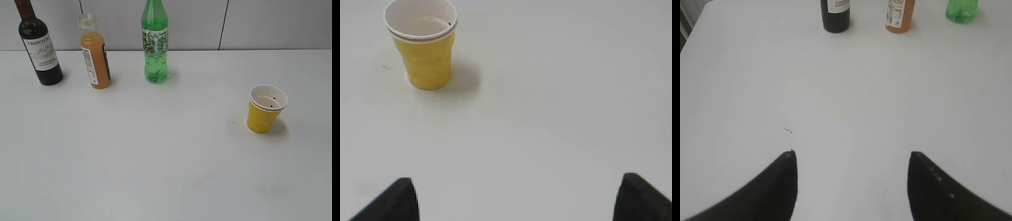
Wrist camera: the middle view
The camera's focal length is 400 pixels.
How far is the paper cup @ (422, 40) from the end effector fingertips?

0.288 m

